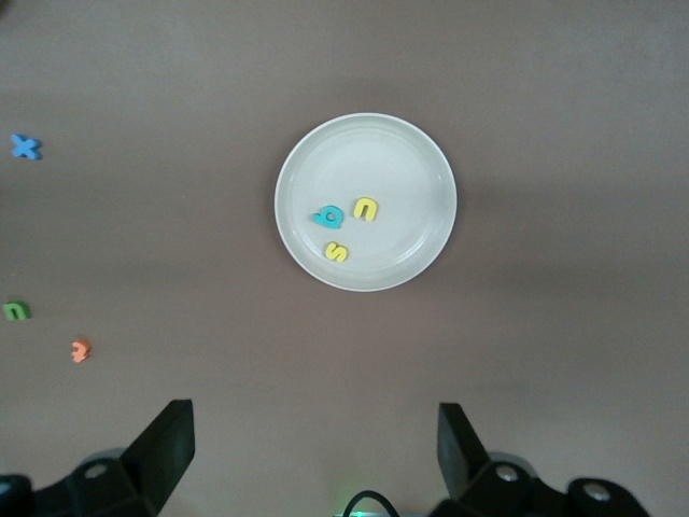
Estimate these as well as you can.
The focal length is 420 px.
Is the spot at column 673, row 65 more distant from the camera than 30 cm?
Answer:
Yes.
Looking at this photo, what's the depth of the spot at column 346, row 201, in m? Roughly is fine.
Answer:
0.47 m.
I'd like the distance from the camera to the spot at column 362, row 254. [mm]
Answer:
494 mm.
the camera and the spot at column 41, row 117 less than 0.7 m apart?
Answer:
Yes.
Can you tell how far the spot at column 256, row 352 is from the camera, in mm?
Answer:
551 mm.
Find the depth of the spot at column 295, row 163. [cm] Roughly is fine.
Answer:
44 cm.
